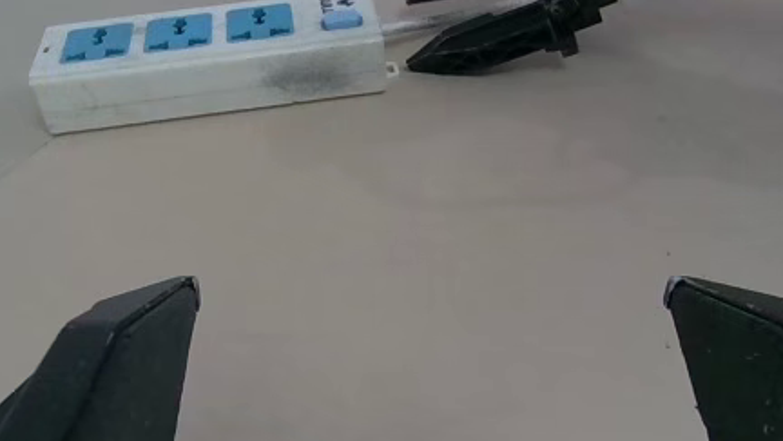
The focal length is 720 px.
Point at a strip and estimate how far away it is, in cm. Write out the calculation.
Pixel: (211, 57)
Edge pixels: (29, 83), (383, 38)
Apparent size = sqrt((383 - 29)**2 + (83 - 38)**2) = 357 px
Physical size ~ 17.1 cm
Distance from the camera = focal length * physical size / apparent size = 720 * 17.1 / 357 = 34.5 cm
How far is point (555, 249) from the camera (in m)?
0.28
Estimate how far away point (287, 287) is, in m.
0.28
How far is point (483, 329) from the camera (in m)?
0.26
